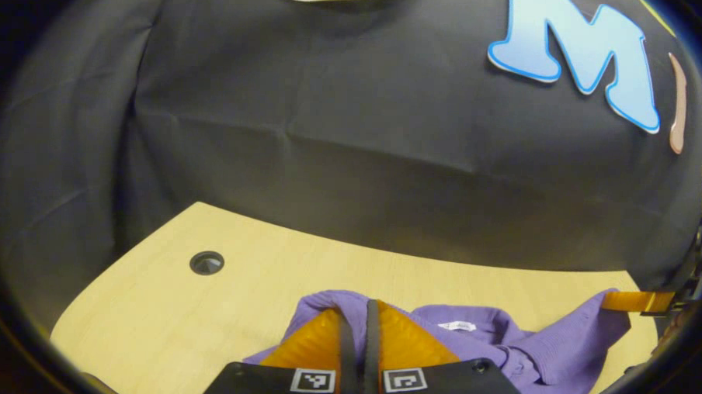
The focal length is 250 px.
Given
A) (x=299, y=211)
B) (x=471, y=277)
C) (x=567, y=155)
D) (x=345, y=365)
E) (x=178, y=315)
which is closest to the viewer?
(x=345, y=365)

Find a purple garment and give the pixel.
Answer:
(491,343)

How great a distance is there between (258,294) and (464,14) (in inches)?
22.36

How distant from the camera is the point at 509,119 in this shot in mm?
302

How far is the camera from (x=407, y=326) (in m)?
0.103

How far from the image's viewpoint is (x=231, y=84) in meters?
0.409

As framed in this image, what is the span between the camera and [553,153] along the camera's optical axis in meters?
0.296

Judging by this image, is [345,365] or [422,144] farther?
[422,144]

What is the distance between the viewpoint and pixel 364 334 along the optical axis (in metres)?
0.100

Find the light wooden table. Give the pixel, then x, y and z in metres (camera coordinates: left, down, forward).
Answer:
(172,323), at (0.236, 0.192, 0.222)

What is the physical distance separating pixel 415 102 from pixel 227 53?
1.311ft

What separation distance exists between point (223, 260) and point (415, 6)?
1.826 feet

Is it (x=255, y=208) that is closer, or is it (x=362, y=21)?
(x=362, y=21)

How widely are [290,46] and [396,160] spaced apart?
293mm

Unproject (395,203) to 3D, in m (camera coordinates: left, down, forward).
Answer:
(-0.075, 0.013, 0.411)

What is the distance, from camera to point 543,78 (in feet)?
0.823

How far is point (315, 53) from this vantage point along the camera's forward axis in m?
0.343

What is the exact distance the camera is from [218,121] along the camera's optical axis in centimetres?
44.9

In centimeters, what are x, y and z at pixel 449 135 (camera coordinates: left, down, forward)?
(-14.7, -10.5, 34.1)
